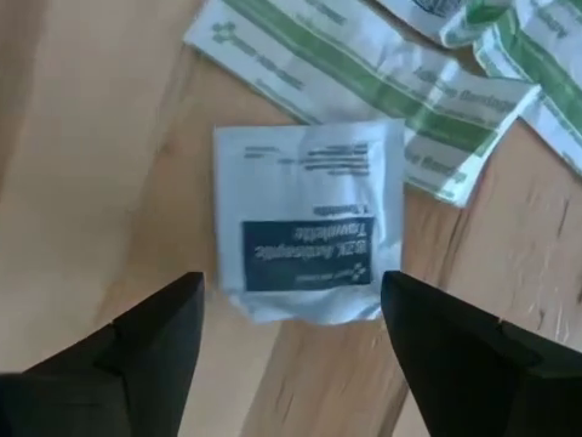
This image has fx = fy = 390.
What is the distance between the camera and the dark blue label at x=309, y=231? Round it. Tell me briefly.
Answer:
11 cm, roughly.
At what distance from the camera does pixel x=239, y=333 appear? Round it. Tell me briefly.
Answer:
The depth is 11 cm.
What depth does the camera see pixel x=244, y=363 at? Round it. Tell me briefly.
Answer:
The depth is 11 cm.
